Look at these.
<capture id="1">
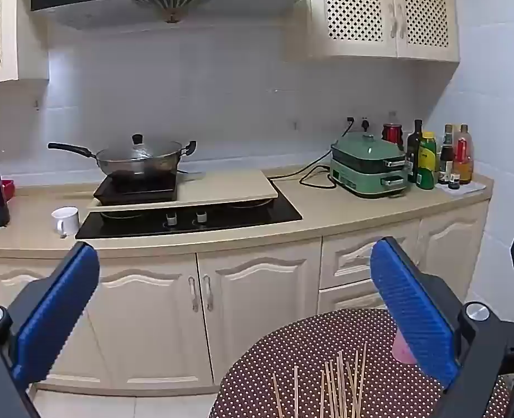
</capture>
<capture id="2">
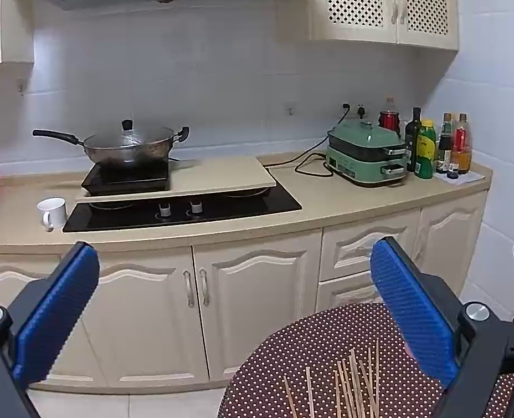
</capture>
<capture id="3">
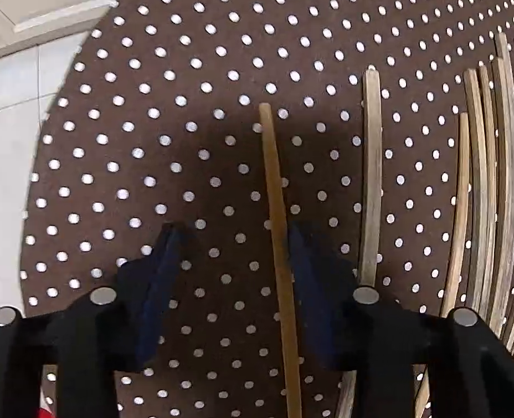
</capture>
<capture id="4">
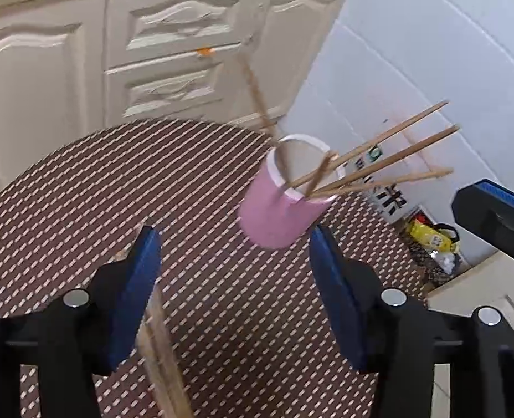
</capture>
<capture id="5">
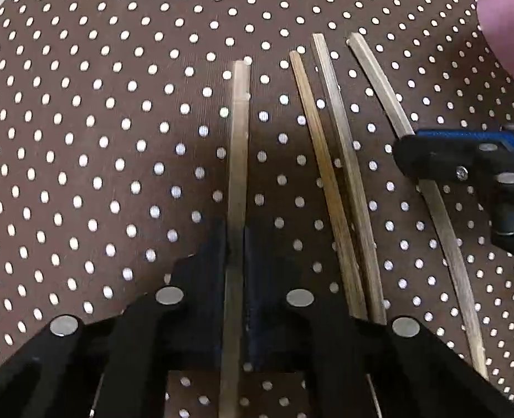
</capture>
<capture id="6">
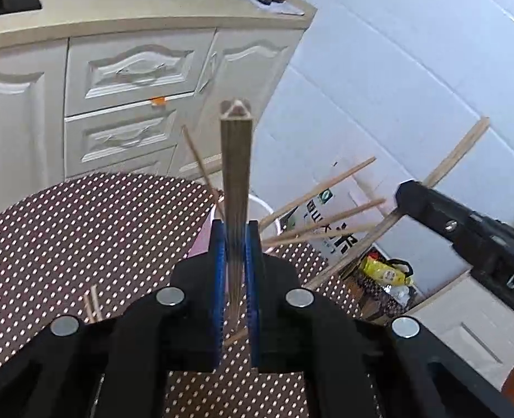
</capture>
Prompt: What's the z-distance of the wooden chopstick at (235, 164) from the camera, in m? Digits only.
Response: 0.08

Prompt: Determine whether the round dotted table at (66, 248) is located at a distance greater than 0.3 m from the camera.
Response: yes

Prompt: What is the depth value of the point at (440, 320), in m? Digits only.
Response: 0.86

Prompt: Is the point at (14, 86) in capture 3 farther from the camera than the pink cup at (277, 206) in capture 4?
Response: yes

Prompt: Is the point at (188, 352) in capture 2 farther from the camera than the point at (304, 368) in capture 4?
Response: yes

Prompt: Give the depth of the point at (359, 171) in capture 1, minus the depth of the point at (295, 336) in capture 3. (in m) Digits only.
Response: 1.13

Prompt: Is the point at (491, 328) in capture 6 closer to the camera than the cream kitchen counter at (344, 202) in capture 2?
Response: yes

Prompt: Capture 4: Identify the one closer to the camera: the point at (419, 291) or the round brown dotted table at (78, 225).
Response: round brown dotted table at (78, 225)

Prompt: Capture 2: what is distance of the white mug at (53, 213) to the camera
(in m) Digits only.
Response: 0.91

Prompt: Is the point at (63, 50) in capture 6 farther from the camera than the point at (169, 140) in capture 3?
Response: yes

